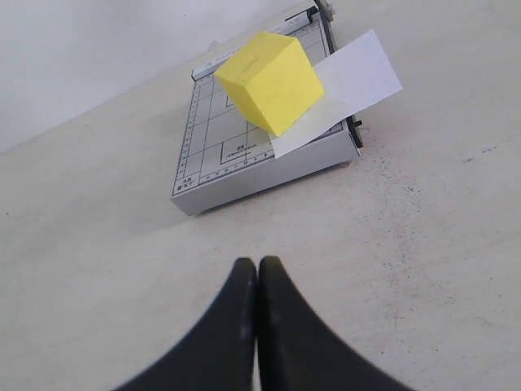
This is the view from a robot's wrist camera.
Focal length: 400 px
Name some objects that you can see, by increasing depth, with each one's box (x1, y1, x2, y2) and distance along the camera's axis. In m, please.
yellow cube: [214, 32, 324, 136], 0.332 m
white paper sheet: [269, 30, 402, 158], 0.349 m

